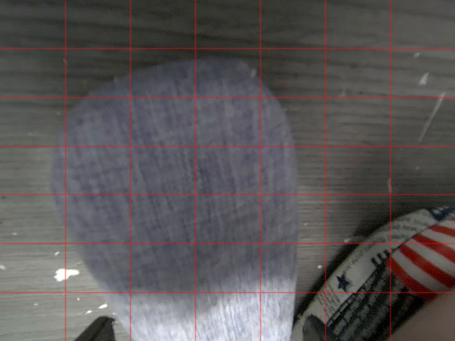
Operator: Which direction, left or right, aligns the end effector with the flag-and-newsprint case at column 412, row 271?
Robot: right
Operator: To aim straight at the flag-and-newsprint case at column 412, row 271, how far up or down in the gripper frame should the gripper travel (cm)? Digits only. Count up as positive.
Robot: +2.6
